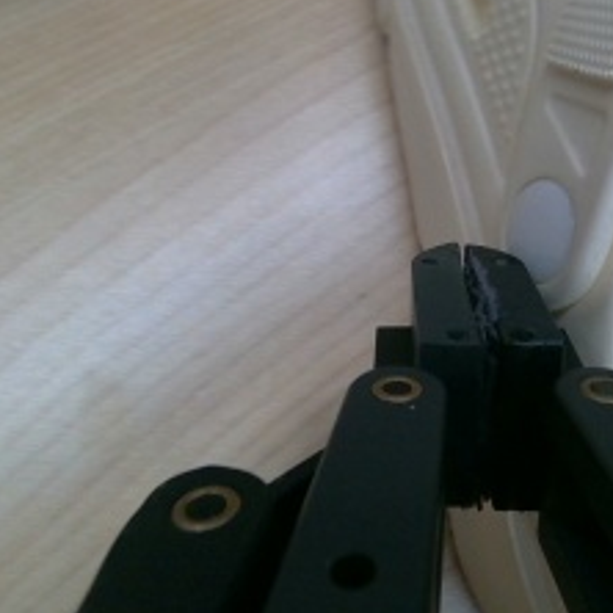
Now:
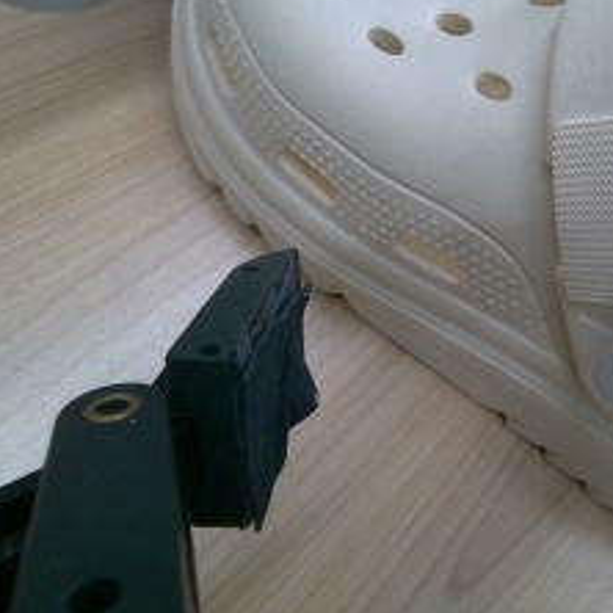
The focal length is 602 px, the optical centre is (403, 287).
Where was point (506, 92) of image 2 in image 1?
out of view
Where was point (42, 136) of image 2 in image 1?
out of view
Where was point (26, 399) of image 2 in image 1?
[180, 227]
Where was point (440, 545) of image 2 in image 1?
hidden
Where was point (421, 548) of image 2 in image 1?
hidden
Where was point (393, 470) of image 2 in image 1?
hidden
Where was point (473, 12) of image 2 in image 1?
out of view
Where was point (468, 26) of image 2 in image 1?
out of view
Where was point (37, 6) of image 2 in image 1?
out of view
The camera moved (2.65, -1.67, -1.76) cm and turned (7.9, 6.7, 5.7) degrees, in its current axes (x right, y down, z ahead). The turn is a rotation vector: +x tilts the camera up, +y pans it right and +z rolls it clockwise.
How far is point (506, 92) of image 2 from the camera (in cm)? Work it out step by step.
Same point in image 1: out of view, so can't triangulate
Depth by eye ≈ 12.9 cm
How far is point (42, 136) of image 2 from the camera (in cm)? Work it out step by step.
Same point in image 1: out of view, so can't triangulate
Depth by eye ≈ 17.0 cm
